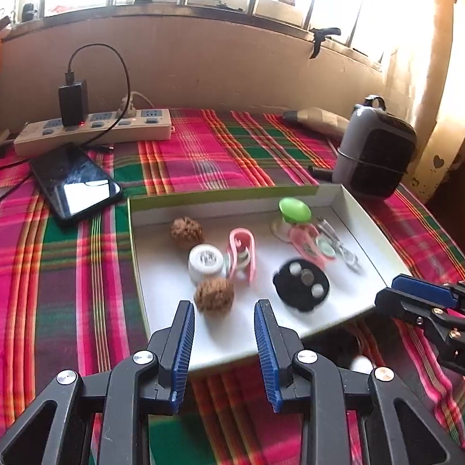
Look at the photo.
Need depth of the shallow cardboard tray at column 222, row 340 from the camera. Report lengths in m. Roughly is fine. 0.17 metres.
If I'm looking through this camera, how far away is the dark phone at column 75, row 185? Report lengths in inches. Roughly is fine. 10 inches.
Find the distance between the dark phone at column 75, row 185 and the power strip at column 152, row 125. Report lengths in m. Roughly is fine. 0.15 metres.
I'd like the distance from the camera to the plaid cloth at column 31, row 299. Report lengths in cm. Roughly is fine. 16 centimetres.
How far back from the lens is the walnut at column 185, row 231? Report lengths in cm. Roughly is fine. 21 centimetres.
